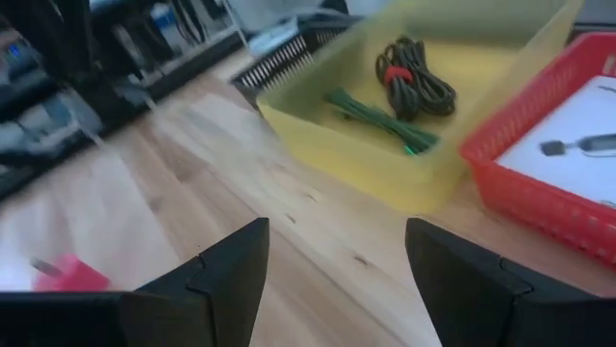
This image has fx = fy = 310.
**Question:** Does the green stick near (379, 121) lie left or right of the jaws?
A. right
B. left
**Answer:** A

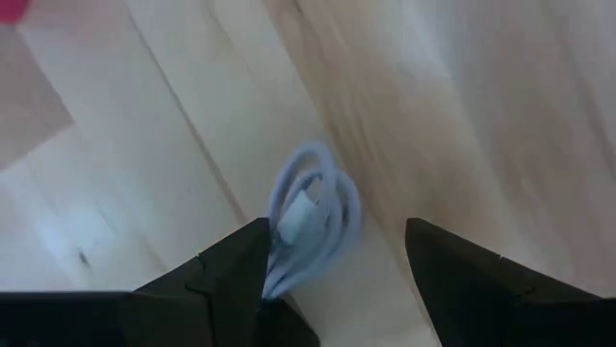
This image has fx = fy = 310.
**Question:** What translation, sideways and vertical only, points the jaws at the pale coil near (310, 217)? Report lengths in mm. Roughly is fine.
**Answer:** Left by 10 millimeters, up by 1 millimeter

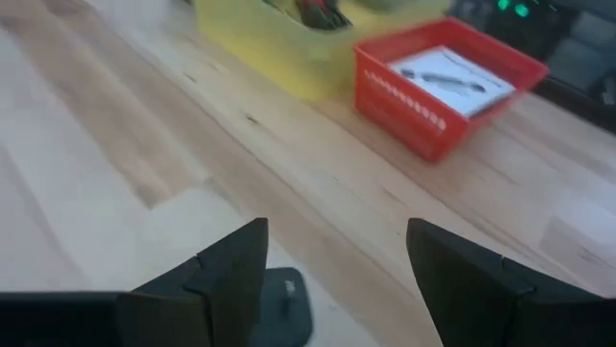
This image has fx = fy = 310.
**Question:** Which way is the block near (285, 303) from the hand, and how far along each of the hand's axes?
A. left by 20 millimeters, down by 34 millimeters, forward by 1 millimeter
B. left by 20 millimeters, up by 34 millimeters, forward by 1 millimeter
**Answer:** A

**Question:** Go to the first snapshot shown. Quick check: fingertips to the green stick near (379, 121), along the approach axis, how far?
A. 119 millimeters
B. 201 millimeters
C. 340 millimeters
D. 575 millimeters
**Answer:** B

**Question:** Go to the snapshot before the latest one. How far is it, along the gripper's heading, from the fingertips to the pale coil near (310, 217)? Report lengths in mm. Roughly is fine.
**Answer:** 6 millimeters

